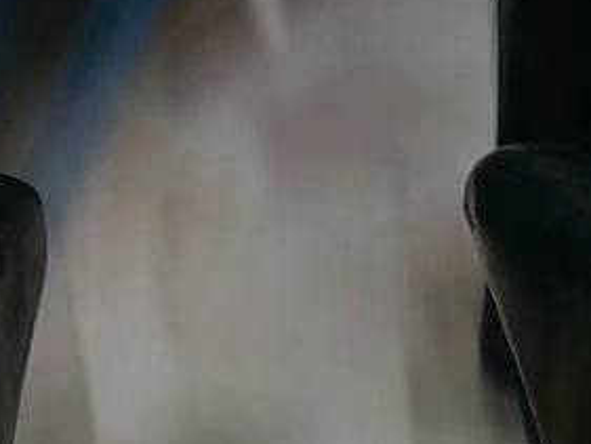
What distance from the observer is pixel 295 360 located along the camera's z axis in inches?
36.19

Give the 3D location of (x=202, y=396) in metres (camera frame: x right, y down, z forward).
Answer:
(-0.099, 0.185, 0.923)

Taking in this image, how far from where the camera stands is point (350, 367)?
89.9 centimetres

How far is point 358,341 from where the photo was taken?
91.4 cm

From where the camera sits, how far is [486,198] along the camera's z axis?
0.331 feet

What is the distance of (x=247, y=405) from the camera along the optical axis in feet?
2.971

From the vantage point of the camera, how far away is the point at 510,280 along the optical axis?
9.3cm

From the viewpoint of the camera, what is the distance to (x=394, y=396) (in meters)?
0.873

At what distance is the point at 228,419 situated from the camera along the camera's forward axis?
2.957ft

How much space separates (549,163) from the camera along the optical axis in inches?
3.80
